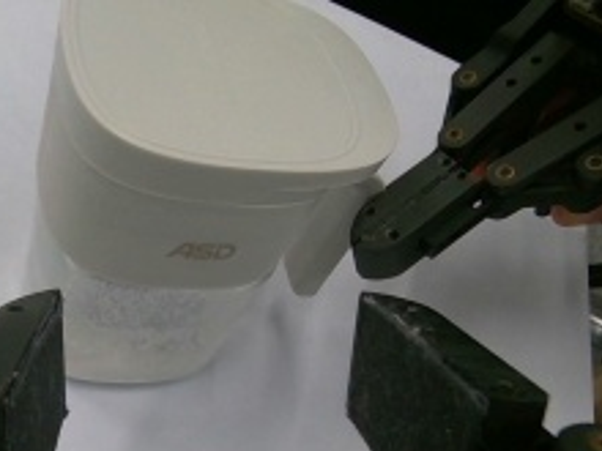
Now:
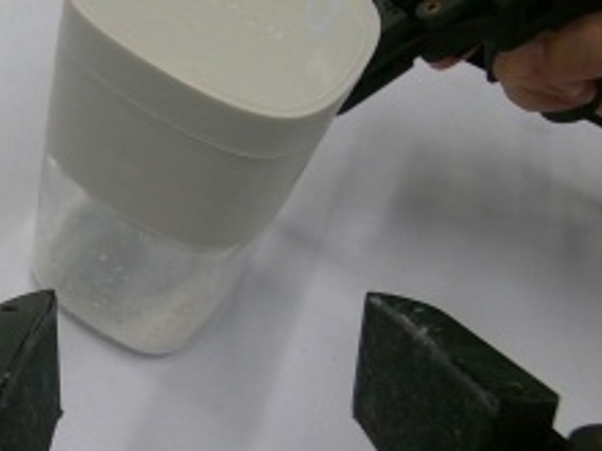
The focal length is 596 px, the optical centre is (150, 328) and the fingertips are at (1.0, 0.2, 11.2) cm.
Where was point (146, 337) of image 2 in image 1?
[145, 367]
